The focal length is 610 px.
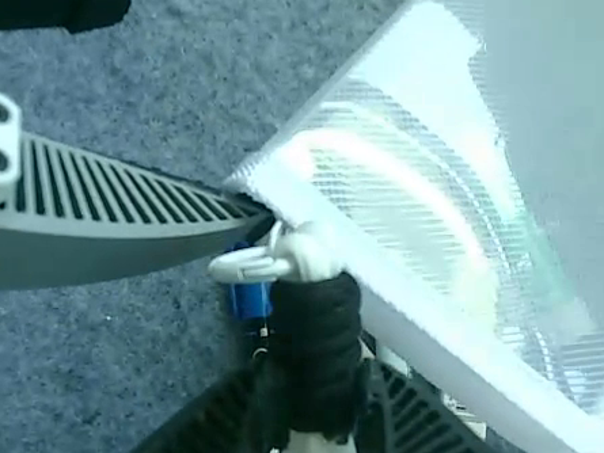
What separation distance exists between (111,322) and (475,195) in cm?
13.5

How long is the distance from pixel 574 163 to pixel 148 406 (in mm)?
175

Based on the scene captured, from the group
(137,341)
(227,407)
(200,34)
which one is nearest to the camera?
(227,407)

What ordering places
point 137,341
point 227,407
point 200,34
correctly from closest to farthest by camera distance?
point 227,407, point 137,341, point 200,34

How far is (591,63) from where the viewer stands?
23.7cm

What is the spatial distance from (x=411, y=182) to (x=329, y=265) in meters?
0.10

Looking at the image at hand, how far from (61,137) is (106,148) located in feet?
0.06

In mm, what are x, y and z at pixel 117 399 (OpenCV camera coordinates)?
(-61, 58, 207)

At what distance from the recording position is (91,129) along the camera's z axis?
23.7cm

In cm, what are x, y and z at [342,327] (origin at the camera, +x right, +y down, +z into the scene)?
(0.8, 1.9, 11.6)

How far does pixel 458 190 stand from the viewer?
0.22m

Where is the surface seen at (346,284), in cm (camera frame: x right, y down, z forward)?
(0.9, 1.1, 11.7)

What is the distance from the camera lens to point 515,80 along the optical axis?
0.770 feet

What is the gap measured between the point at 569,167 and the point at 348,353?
0.15 m

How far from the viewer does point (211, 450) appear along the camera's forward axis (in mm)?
97

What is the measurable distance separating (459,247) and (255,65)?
10.5 cm

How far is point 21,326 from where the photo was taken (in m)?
0.21

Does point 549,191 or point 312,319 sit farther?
point 549,191

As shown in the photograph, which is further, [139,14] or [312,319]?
[139,14]

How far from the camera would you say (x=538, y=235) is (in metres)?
0.21

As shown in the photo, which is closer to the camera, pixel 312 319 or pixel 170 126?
pixel 312 319

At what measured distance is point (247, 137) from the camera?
233 mm

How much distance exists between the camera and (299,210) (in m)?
0.15
